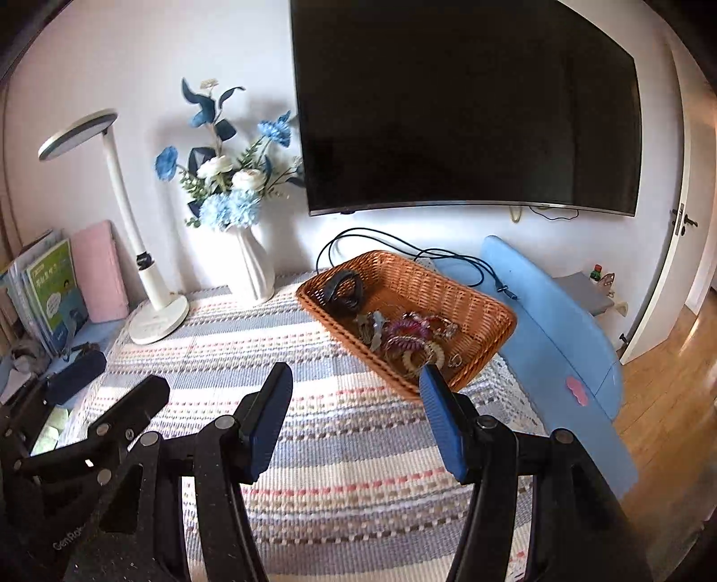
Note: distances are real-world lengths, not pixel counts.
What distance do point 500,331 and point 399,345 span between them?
0.13 metres

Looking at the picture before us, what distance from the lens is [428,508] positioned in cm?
19.9

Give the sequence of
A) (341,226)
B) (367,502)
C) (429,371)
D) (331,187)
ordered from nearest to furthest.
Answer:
(429,371)
(367,502)
(331,187)
(341,226)

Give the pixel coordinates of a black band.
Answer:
(343, 293)

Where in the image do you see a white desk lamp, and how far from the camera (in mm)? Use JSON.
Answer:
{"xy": [157, 314], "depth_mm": 485}

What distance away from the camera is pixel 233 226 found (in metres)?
0.41

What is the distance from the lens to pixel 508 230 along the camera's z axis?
23.88 inches

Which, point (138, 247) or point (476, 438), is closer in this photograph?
point (476, 438)

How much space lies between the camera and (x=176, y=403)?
1.044ft

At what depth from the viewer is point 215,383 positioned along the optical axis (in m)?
0.35

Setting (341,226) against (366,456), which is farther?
(341,226)

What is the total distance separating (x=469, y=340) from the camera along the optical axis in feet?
1.20

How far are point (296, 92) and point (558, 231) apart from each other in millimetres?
739

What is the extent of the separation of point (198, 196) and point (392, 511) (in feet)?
1.79

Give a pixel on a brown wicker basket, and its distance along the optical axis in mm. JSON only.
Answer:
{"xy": [453, 287], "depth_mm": 393}

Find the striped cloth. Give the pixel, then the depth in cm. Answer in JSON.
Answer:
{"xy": [341, 452], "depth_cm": 26.3}

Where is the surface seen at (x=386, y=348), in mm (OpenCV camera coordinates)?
(37, 65, 348)

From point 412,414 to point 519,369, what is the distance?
17.1cm

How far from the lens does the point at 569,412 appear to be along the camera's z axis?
0.25 meters

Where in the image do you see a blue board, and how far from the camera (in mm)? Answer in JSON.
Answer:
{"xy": [556, 331], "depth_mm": 352}

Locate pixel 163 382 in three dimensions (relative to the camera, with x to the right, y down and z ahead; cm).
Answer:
(-10.0, 4.4, 11.2)

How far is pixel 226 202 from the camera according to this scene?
387 millimetres

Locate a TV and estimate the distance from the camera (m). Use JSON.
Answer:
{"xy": [466, 103], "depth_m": 0.352}
